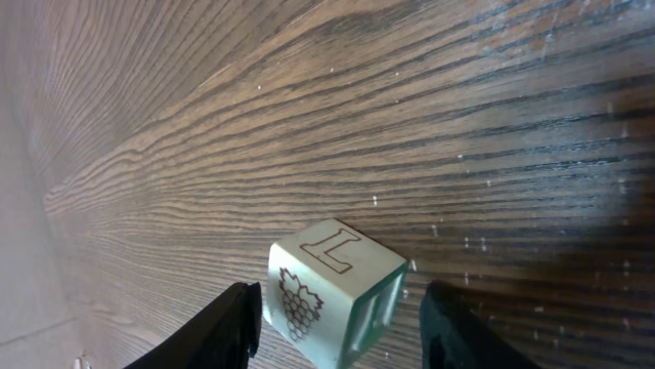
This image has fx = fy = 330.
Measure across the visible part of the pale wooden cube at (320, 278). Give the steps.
Real span ≈ 4.4 cm
Edge pixels: (277, 241), (383, 332)
Span in the image = √((383 − 277)² + (332 − 241)²) = 140 px
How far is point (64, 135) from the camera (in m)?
0.366
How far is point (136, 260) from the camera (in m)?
0.282
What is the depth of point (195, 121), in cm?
16.9
